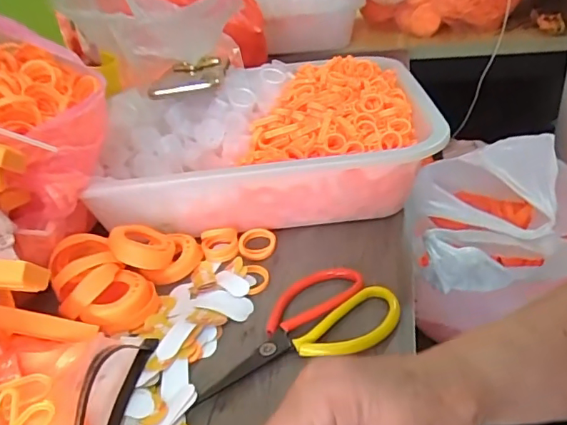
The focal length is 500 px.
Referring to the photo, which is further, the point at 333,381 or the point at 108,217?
the point at 108,217

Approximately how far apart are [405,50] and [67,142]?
733 millimetres

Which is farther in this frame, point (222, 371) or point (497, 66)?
point (497, 66)

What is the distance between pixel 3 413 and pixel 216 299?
6.60 inches

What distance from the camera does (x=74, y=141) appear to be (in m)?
0.431

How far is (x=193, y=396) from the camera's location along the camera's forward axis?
337 millimetres

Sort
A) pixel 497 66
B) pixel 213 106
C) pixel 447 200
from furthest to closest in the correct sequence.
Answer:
1. pixel 497 66
2. pixel 447 200
3. pixel 213 106

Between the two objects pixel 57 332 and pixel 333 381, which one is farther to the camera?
pixel 57 332

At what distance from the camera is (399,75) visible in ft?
1.906

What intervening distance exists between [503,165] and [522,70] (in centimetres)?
48.4

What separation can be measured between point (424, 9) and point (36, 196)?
2.841ft

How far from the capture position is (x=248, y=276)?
1.451 ft

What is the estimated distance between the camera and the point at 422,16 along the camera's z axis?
1.006 meters

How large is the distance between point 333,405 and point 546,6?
3.521 ft

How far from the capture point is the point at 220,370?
0.367 metres

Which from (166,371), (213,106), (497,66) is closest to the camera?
(166,371)

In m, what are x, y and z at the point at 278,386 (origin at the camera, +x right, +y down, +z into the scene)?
(-0.003, 0.123, 0.357)

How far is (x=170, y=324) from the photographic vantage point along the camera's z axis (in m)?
0.407

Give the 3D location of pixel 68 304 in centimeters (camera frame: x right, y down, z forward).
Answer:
(-17.2, 7.4, 40.4)

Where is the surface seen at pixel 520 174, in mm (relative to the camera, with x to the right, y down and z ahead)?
(260, -42, 553)

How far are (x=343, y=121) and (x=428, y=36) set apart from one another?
0.583 metres

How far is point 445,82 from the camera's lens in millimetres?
949

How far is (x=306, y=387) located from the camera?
204 millimetres
